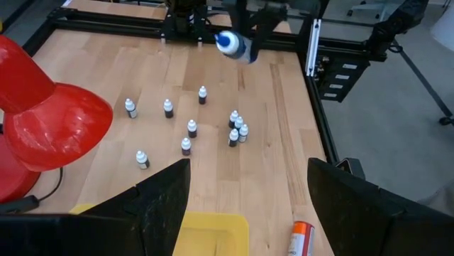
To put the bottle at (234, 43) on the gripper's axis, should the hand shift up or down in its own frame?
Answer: up
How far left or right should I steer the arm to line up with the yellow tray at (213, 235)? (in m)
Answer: 0.036m left
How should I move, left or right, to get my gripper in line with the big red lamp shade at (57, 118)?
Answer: left
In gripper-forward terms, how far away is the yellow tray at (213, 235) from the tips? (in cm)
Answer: 20.1cm
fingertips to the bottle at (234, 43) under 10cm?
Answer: no
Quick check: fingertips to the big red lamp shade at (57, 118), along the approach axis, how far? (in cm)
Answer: 14.5cm
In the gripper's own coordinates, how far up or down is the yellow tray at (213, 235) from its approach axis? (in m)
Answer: 0.237m down
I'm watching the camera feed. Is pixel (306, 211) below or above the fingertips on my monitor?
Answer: below
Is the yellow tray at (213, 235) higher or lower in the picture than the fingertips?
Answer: lower
